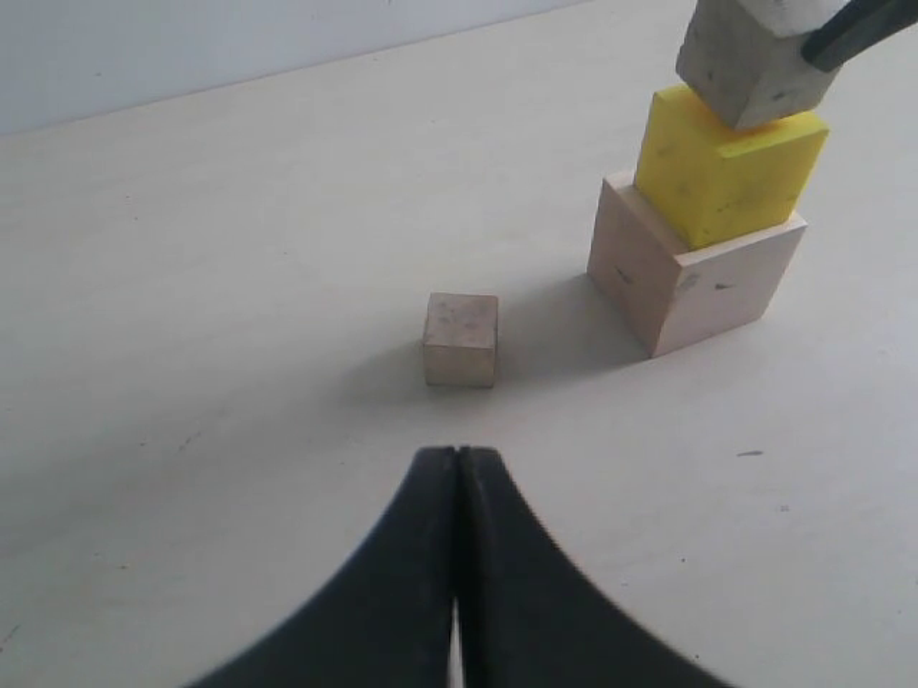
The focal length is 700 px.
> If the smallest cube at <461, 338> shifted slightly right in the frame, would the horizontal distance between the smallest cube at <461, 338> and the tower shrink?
Yes.
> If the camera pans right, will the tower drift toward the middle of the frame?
Yes.
